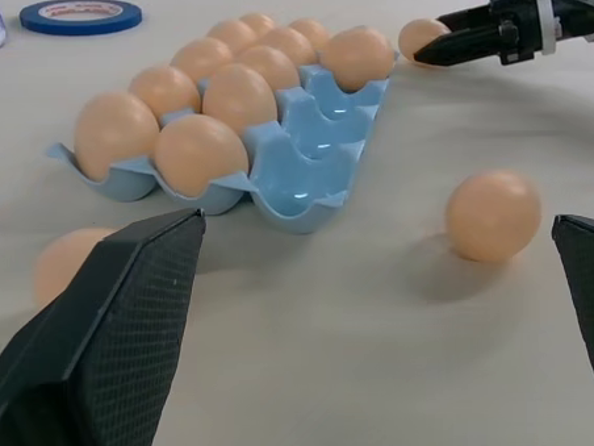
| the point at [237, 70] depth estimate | 28.0 cm. |
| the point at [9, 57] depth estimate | 45.4 cm. |
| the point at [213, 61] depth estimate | 31.6 cm. |
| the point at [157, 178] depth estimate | 24.5 cm. |
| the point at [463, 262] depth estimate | 23.5 cm. |
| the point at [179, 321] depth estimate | 9.1 cm. |
